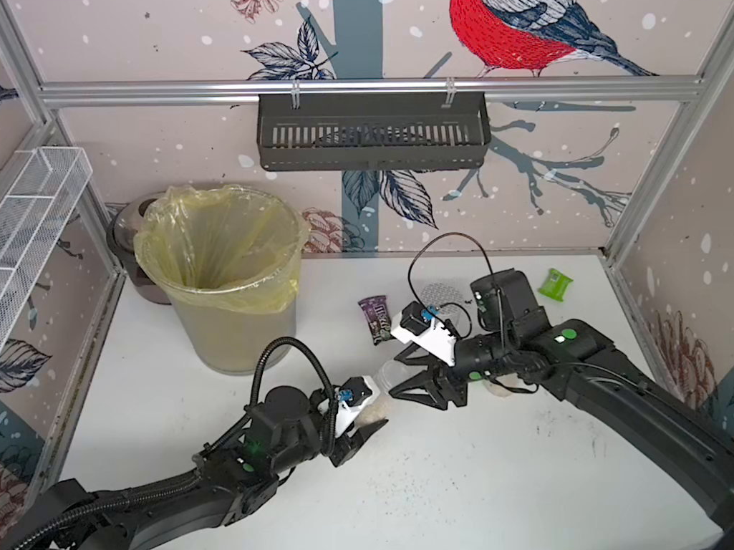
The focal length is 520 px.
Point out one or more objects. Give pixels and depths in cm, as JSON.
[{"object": "bin with yellow bag", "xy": [226, 261], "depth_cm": 105.1}, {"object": "black hanging basket", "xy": [306, 132], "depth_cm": 108.7}, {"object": "grey metal bowl", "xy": [124, 218], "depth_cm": 109.7}]
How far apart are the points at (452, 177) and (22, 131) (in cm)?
84.2
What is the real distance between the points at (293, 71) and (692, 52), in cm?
70.2
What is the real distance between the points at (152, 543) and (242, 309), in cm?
40.0
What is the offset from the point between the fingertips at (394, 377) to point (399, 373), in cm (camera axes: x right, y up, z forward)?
1.1, 0.3, 2.2
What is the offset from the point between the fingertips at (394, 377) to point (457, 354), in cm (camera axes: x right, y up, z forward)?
7.4, 4.1, -7.5
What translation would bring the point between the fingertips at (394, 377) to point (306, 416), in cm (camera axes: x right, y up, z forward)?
-12.0, -3.3, -10.2
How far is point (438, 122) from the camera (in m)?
0.958
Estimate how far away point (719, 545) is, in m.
0.440
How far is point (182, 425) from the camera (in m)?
0.977
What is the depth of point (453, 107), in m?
0.947
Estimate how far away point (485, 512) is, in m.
0.868
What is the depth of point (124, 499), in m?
0.483
